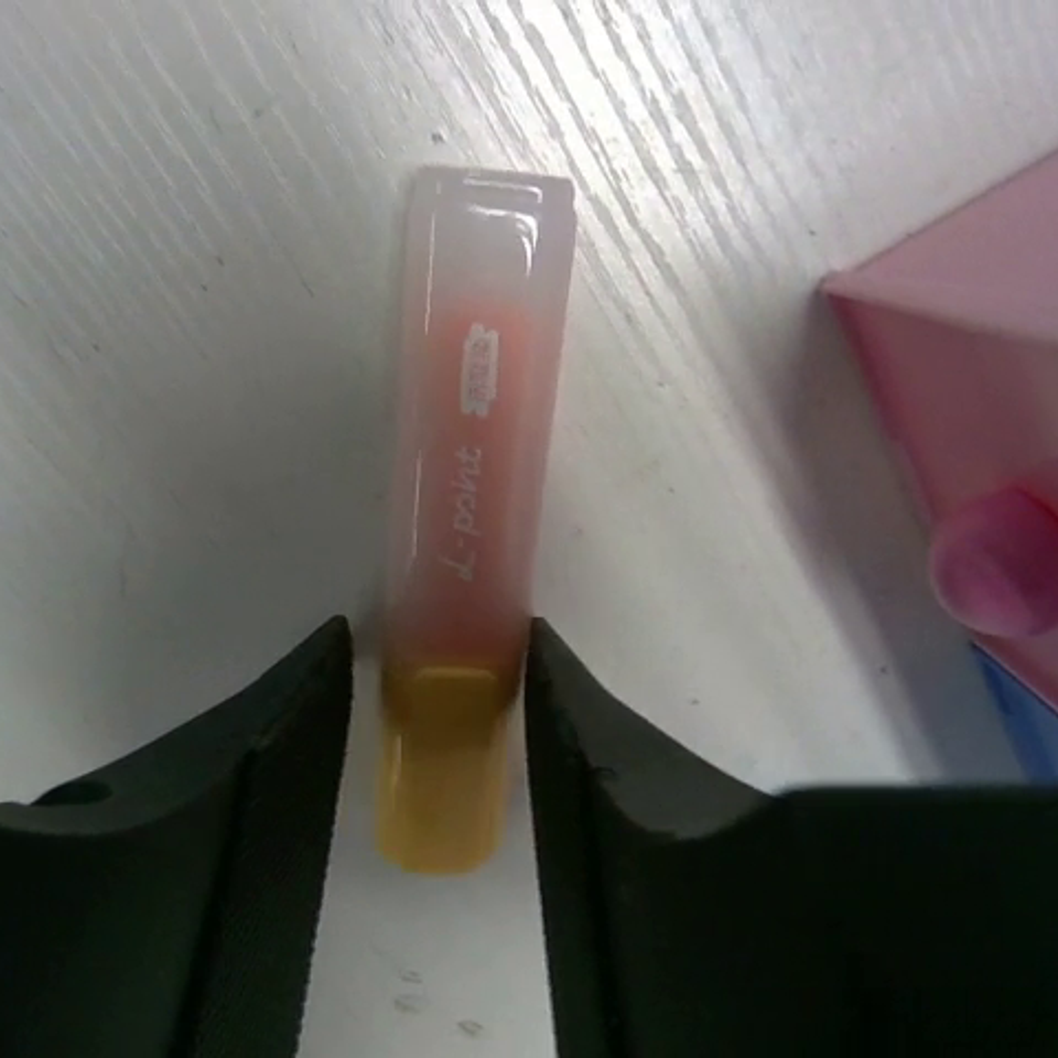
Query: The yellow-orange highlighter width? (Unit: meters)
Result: 0.023 m
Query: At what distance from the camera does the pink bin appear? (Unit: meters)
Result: 0.091 m
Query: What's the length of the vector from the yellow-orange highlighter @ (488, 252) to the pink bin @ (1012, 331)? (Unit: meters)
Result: 0.068 m
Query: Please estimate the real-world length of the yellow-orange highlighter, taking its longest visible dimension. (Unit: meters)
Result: 0.116 m
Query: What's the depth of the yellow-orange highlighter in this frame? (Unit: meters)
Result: 0.126 m
